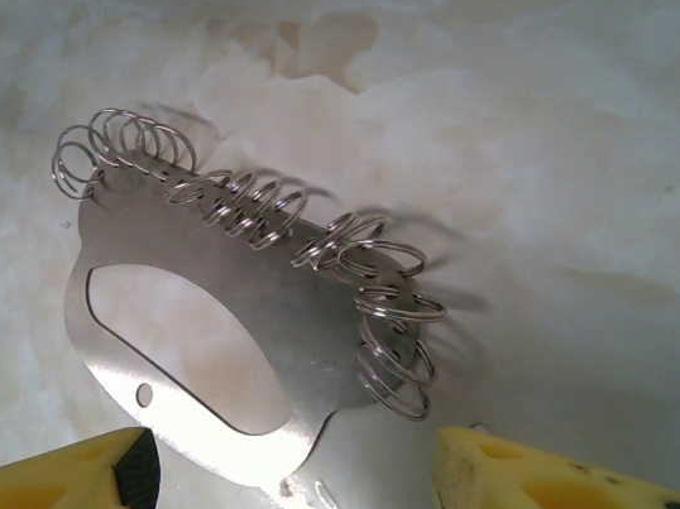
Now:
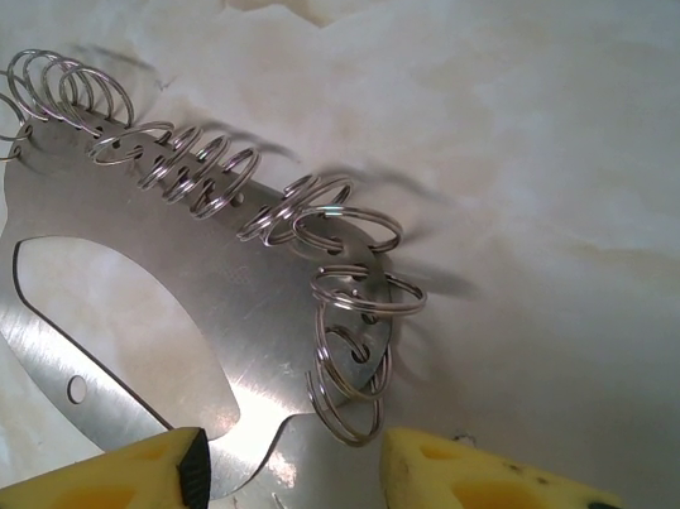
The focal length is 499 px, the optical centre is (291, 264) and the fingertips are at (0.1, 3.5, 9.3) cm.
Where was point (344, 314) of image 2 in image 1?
[379, 327]
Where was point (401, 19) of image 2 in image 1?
[422, 90]
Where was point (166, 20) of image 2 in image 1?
[223, 85]
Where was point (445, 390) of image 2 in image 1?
[462, 387]
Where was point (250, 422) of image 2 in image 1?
[300, 417]
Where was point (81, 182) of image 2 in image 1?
[148, 218]
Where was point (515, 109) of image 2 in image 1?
[514, 163]
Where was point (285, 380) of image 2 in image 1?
[329, 382]
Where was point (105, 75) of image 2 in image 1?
[173, 129]
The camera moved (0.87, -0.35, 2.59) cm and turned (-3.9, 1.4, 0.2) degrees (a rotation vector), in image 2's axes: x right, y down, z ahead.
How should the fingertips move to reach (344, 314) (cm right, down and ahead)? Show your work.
Match in image 1: (379, 327)
Lens distortion: small
Without the rotation = (379, 327) rotated by (3.9, -1.4, -0.2) degrees = (366, 292)
Disparity in x = 366 − 344 = 22 px
Pixels from centre = 366 − 291 = 75 px
Depth = (focal length × move right − pixels from centre × move ahead) ÷ disparity = (499 × 0.87 − 75 × 2.59) ÷ 22 = (434.13 − 194.25) ÷ 22 = 239.88 ÷ 22 = 10.9 cm
Right of the camera = (x − centre x) × depth ÷ focal length = (344 − 291) × 10.9 ÷ 499 = 1.2 cm
Down from the camera = (y − centre y) × depth ÷ focal length = (314 − 264) × 10.9 ÷ 499 = 1.1 cm
From the fingertips = (right, down, depth) − fingertips = (1.2, 1.1, 10.9) − (0.1, 3.5, 9.3) = (1.1, -2.4, 1.6) cm
Is that point where the fingertips would close? no
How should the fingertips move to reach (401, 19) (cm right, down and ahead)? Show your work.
Match in image 1: (422, 90)
Lens distortion: small
Without the rotation = (422, 90) rotated by (3.9, -1.4, -0.2) degrees = (412, 52)
Disparity in y = 52 − 19 = 33 px
Pixels from centre = 52 − 264 = -212 px
Depth = (focal length × move down − pixels from centre × move ahead) ÷ disparity = (499 × (-0.35) − (-212) × 2.59) ÷ 33 = (-174.65 − (-549.08)) ÷ 33 = 374.43 ÷ 33 = 11.3 cm
Right of the camera = (x − centre x) × depth ÷ focal length = (401 − 291) × 11.3 ÷ 499 = 2.5 cm
Down from the camera = (y − centre y) × depth ÷ focal length = (19 − 264) × 11.3 ÷ 499 = -5.5 cm
From the fingertips = (right, down, depth) − fingertips = (2.5, -5.5, 11.3) − (0.1, 3.5, 9.3) = (2.4, -9.0, 2.0) cm
Is that point where the fingertips would close? no
